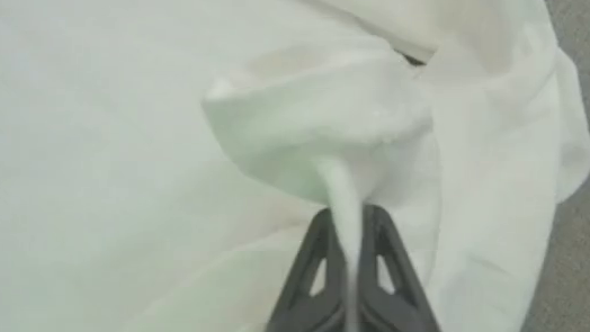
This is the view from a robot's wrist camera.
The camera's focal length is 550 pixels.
Q1. Need depth of the spot at 551,129 from the camera. [mm] Digits only.
A1. 172

Q2. Along the viewing direction, how far away is the spot at 498,215? [mm] Digits only.
A2. 158

Q3. The spot at 52,48 to the spot at 196,23, how far? [mm] Digits only.
A3. 43

